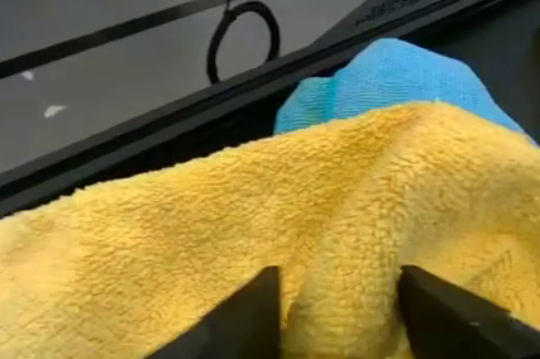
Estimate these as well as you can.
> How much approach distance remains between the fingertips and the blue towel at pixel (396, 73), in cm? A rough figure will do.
approx. 11 cm
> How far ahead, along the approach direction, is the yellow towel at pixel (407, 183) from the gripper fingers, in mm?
approx. 10 mm
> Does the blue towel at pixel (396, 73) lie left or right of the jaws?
right
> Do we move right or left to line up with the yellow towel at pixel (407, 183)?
right
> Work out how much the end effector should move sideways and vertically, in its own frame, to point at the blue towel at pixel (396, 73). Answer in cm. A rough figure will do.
right by 3 cm / up by 5 cm
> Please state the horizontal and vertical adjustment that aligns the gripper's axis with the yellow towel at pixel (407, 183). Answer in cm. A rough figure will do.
right by 2 cm / up by 3 cm
